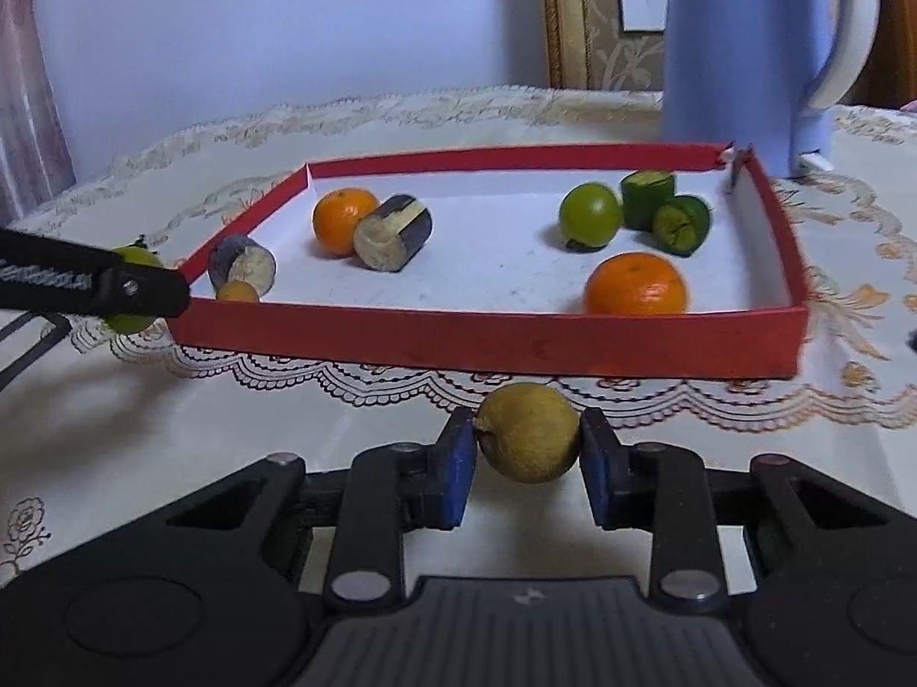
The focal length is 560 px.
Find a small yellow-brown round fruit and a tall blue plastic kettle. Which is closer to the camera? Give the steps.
Small yellow-brown round fruit: at (528, 442), depth ≈ 13.0 cm
Tall blue plastic kettle: at (746, 28), depth ≈ 34.9 cm
Depths: 13.0 < 34.9
Answer: small yellow-brown round fruit
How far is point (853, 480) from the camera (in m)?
0.161
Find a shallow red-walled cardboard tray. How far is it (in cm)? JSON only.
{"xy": [502, 341], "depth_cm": 21.7}
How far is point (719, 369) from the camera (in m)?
0.211
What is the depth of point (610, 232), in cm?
30.2
